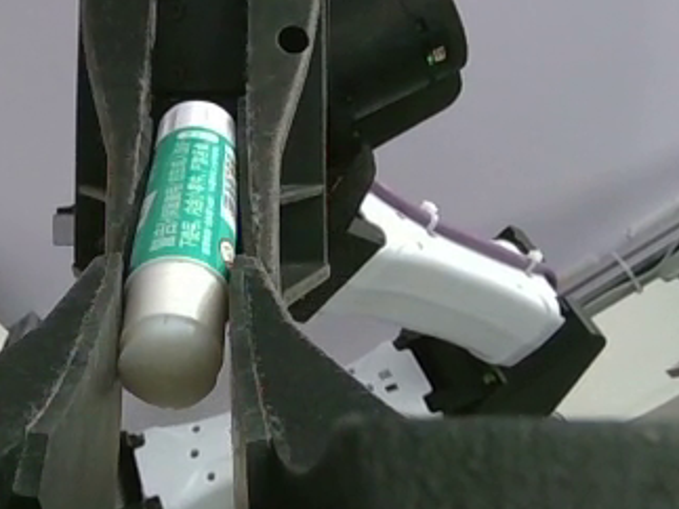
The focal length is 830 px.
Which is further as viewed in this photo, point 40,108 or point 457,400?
point 40,108

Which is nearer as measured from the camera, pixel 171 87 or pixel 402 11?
pixel 171 87

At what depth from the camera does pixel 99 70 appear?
0.633ft

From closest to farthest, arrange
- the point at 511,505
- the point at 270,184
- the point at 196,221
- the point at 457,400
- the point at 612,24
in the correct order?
1. the point at 511,505
2. the point at 196,221
3. the point at 270,184
4. the point at 457,400
5. the point at 612,24

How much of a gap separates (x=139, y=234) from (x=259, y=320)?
0.050m

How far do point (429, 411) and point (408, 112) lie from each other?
0.867 feet

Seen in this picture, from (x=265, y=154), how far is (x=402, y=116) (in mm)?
170

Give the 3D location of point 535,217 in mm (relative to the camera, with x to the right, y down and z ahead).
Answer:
(189, -38, 845)

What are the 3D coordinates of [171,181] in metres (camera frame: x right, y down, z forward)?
(-0.033, -0.014, 0.161)

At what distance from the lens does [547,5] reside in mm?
745

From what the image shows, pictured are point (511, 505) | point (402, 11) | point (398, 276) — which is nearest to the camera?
point (511, 505)

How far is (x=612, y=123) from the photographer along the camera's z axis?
0.810 meters

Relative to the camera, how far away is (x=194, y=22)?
0.713ft

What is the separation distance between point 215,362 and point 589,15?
2.415ft

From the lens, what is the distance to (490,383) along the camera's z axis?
0.542m

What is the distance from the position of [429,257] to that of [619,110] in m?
0.454

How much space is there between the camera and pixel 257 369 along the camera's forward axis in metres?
0.094

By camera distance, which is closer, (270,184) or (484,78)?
(270,184)

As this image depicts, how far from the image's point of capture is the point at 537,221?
0.847 m

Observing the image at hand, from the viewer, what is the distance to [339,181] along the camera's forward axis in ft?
1.131

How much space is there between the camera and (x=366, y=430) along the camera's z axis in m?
0.036

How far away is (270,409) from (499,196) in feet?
2.517

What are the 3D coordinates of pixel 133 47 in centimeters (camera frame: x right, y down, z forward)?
(-5.1, -5.1, 19.7)
